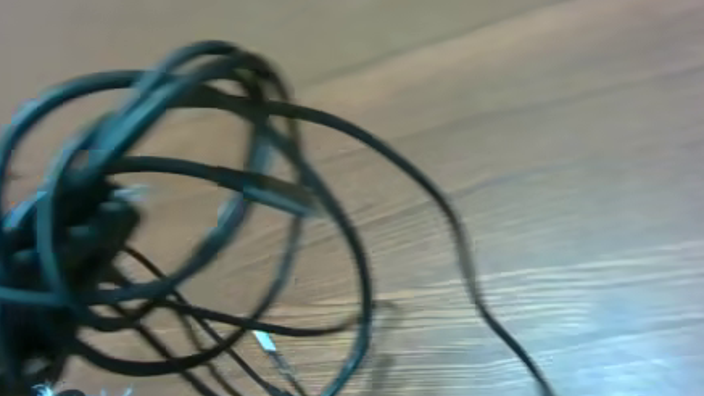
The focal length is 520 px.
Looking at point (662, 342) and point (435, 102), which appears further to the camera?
point (435, 102)

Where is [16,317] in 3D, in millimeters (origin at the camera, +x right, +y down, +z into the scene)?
(-95, 34, 149)

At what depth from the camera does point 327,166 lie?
72.3 cm

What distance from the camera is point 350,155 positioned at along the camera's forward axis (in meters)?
0.72

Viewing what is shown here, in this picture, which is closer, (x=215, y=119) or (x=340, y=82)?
(x=340, y=82)

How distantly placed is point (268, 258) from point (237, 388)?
168 mm

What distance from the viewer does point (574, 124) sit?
0.59 m

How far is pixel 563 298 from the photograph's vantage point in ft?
1.60

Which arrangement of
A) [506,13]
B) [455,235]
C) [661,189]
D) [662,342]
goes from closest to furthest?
[662,342] < [661,189] < [455,235] < [506,13]

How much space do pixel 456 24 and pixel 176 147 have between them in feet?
1.64

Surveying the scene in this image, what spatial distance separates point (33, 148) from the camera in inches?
40.51

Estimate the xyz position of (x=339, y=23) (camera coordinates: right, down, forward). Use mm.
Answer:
(-17, -244, 751)

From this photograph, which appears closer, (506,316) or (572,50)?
(506,316)

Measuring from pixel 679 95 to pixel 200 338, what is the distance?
2.040ft

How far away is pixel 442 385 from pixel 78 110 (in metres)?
0.79

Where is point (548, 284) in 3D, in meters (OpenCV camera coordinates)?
(0.194, 0.085, 0.503)

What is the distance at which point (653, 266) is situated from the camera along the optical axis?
0.47 m

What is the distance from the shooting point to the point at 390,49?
781 millimetres

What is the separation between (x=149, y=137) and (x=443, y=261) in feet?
2.08

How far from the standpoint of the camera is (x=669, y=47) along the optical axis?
1.921ft

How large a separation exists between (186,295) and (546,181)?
0.49m

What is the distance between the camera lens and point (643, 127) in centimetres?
54.7

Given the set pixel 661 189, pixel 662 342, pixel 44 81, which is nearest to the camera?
pixel 662 342
